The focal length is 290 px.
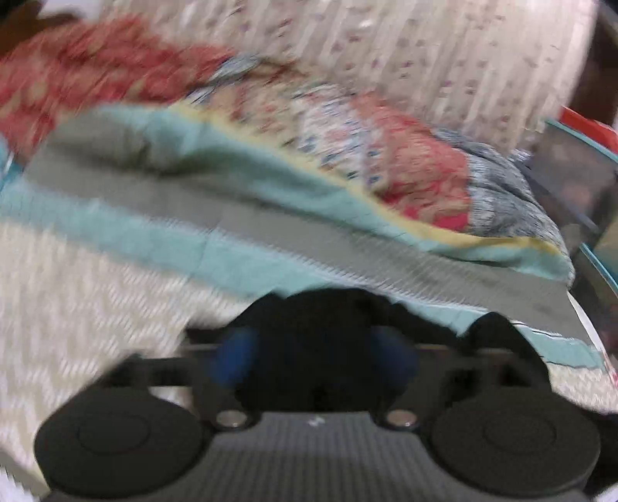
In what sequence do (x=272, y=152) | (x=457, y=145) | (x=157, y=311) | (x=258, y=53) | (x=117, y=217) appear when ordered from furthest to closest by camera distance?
(x=258, y=53)
(x=457, y=145)
(x=272, y=152)
(x=117, y=217)
(x=157, y=311)

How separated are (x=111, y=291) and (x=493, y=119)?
56.85 inches

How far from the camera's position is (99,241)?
0.30 meters

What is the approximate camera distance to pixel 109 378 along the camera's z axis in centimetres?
7.1

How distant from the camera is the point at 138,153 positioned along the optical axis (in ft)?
1.38

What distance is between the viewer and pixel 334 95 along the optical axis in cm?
66.6

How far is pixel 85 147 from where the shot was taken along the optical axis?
378 millimetres

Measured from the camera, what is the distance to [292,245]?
40.5 cm

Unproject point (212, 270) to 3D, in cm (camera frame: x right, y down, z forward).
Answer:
(-12.5, 0.5, 32.8)

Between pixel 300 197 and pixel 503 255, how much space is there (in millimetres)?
472

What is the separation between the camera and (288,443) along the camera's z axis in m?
0.05

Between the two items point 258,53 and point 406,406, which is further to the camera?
point 258,53

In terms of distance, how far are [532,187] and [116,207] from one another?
4.475 ft

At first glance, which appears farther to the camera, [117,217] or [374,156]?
[374,156]

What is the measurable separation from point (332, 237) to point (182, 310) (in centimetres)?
25.3

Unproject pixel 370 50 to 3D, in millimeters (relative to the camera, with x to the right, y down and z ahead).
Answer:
(196, -811, 847)

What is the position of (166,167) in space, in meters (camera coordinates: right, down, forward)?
(-0.268, -0.176, 0.441)

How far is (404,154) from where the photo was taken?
504 millimetres

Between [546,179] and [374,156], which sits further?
[546,179]

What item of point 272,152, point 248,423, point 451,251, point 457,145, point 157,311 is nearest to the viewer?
point 248,423

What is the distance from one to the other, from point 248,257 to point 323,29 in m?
0.95

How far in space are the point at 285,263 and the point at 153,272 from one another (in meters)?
0.17

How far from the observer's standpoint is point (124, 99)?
1.601 feet
